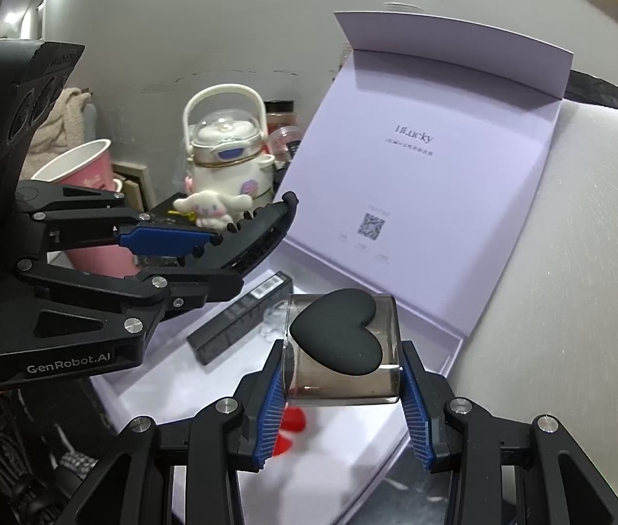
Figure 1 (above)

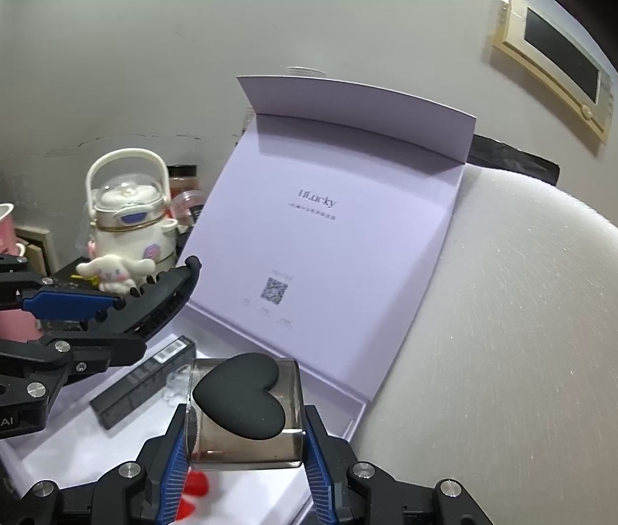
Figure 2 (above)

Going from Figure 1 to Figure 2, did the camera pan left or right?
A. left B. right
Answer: B. right
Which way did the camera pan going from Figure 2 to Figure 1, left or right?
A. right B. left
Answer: B. left
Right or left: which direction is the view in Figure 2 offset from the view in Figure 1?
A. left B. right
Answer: B. right
